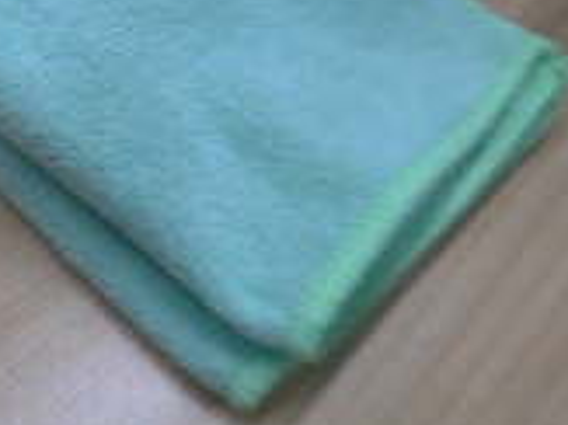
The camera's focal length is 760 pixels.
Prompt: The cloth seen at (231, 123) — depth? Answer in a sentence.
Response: Its depth is about 6.6 inches.

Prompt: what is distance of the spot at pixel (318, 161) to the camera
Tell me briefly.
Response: Estimated at 6.7 inches.

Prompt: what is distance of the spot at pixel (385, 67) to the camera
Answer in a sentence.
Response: The camera is 7.5 inches from the spot at pixel (385, 67).

